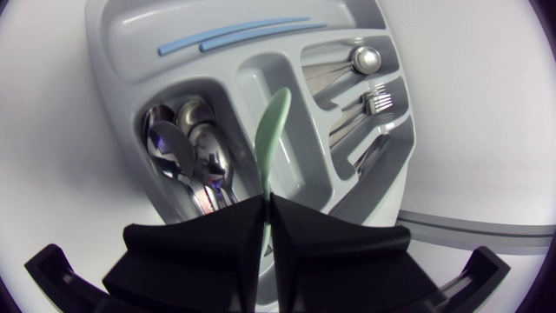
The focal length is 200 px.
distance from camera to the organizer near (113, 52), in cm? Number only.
9.3

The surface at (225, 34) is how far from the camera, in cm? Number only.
14.2

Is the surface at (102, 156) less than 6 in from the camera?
Yep

